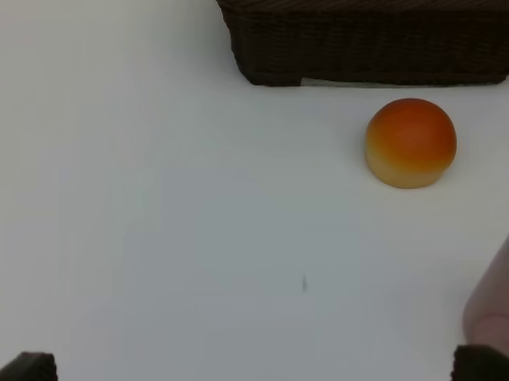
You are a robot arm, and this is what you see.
Q: width of the peach more than 4 centimetres? Answer in JSON.
A: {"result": true}
Q: As seen in the frame, should the dark basket @ (x=382, y=45) be carried up or down to reach the peach? Answer in JSON.
A: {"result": "down"}
Q: Holding the camera still, in which sideways direction must the peach be moved to be centred in the image? Answer in JSON.
A: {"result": "left"}
